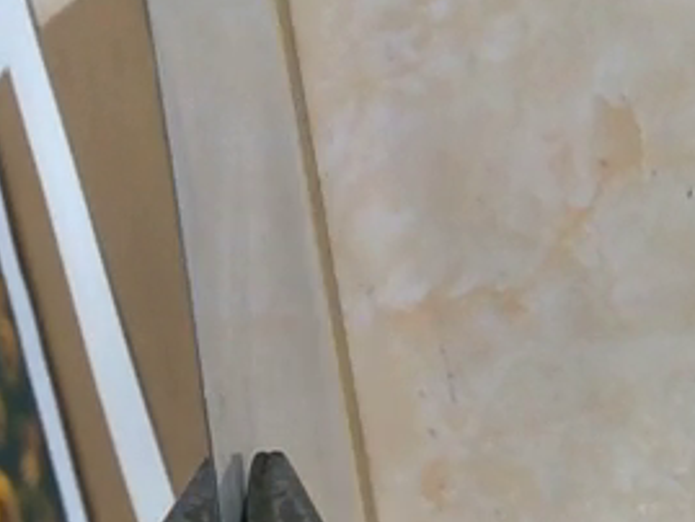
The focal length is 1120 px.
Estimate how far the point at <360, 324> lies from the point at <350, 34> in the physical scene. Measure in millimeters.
88 millimeters

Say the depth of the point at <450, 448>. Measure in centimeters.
32.2 centimeters

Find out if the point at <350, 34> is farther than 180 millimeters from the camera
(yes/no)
Yes

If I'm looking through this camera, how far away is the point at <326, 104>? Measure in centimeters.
35.0 centimeters

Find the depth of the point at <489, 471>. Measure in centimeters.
31.3 centimeters

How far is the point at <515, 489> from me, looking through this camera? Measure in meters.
0.306 meters

